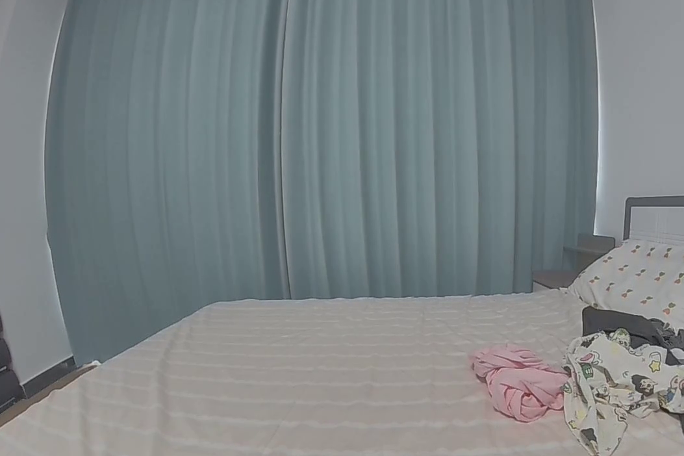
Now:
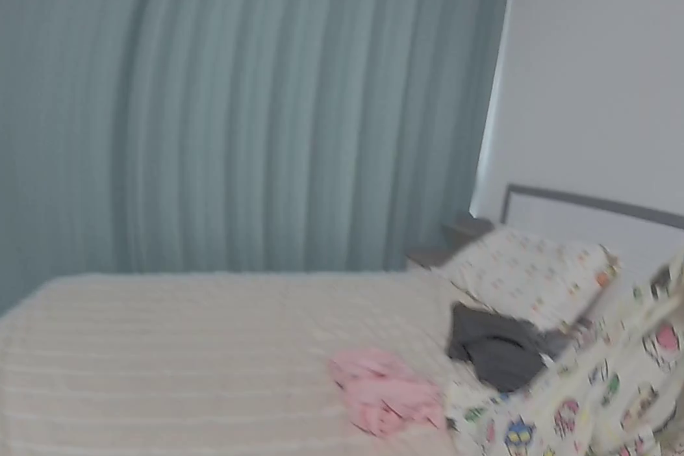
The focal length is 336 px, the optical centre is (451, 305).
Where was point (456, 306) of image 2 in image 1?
[588, 311]
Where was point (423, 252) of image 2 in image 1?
[549, 275]
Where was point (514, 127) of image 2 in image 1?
[624, 142]
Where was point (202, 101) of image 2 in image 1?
[337, 151]
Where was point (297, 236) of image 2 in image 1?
[430, 264]
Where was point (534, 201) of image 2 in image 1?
[654, 210]
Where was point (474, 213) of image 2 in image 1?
[597, 232]
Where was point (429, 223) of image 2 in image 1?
[553, 246]
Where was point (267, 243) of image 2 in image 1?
[404, 271]
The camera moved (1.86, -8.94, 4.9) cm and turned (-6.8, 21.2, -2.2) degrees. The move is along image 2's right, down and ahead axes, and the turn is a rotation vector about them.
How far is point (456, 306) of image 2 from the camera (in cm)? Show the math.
Same point in image 1: (588, 311)
Lens distortion: small
Corrected for the turn = (588, 311) rotated by (6.8, -21.2, 2.2) degrees = (457, 274)
Parallax in y = 274 - 306 = -32 px
Pixels from centre = 274 - 305 = -31 px
Depth = (focal length · move down - pixels from centre · move ahead) / parallax = (336 · (-8.94) - (-31) · 4.9) / (-32) = (-3003.84 - (-151.9)) / (-32) = -2851.94 / (-32) = 89.1 cm
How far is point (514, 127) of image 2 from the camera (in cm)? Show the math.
Same point in image 1: (624, 142)
Lens distortion: too large to triangulate
Depth by eye ≈ 153.7 cm
